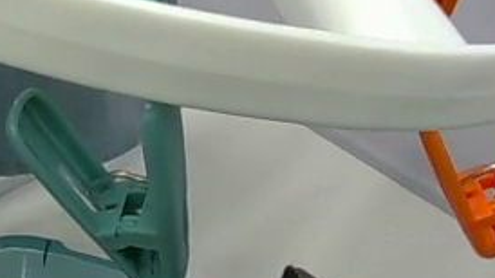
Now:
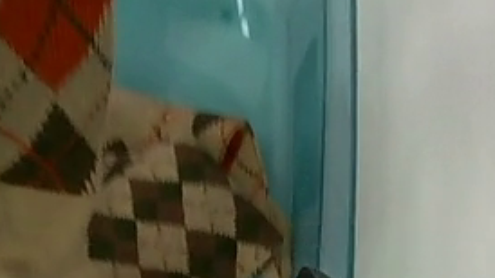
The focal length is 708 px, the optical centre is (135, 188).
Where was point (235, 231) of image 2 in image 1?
out of view
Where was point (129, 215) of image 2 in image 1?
out of view
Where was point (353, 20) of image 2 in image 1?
out of view
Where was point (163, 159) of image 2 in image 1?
out of view
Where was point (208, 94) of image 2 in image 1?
out of view
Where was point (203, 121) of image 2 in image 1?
out of view
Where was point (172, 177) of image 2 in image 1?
out of view
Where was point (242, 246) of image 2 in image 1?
out of view
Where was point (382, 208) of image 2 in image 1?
out of view
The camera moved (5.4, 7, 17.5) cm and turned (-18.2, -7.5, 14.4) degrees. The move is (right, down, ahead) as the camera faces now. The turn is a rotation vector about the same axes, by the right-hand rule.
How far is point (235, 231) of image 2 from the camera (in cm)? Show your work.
Same point in image 1: out of view, so can't triangulate
Depth: about 31.6 cm
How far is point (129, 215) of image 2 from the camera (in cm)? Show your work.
Same point in image 1: out of view, so can't triangulate
Depth: about 32.3 cm
